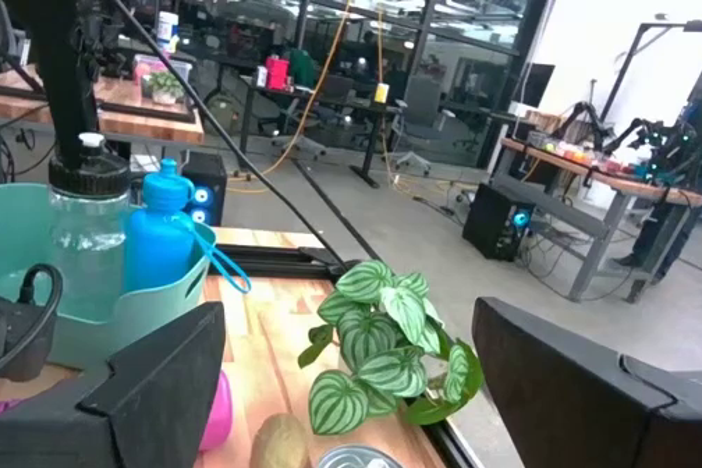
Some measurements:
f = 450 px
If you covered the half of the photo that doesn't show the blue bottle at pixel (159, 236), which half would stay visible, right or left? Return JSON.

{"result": "left"}

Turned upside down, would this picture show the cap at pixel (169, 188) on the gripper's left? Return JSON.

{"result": "no"}

